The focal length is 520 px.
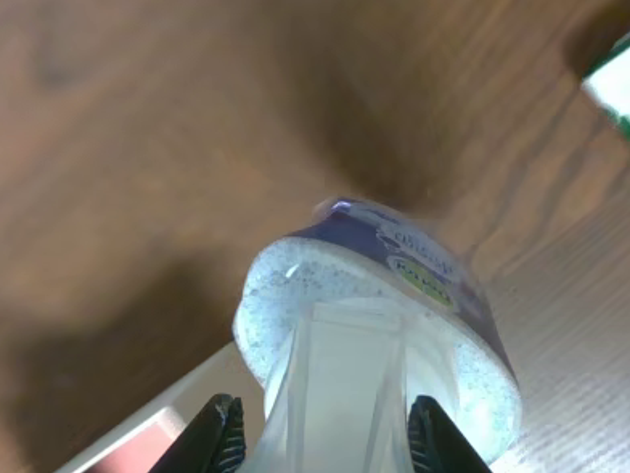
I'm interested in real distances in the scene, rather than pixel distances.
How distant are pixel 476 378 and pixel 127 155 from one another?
0.812 feet

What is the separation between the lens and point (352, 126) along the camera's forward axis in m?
0.281

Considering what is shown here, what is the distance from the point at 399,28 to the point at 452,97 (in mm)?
45

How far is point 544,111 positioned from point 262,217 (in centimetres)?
15.8

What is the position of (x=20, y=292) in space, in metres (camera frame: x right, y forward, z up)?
(-0.190, 0.335, -0.036)

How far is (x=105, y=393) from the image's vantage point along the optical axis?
0.334 m

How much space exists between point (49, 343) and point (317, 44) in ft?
0.823

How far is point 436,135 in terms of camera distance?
0.274m

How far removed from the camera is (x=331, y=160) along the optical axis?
0.938 feet

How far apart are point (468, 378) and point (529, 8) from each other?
206 mm

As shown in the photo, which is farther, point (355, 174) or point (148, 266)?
point (148, 266)

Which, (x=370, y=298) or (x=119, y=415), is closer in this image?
(x=370, y=298)

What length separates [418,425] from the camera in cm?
8.6

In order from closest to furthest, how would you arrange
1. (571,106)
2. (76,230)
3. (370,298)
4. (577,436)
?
(370,298), (571,106), (577,436), (76,230)

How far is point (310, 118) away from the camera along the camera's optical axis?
285mm

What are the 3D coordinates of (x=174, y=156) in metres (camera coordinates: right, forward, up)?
(-0.081, 0.302, 0.046)

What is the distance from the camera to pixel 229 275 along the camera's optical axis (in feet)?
1.006

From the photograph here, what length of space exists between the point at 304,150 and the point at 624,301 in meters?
0.186

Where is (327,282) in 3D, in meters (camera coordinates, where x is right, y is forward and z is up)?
(0.003, 0.132, -0.012)

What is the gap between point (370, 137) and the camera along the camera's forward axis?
28.0 centimetres

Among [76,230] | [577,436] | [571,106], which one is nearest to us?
[571,106]

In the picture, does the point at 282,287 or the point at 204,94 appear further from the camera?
the point at 204,94

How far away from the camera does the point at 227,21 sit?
11.26 inches
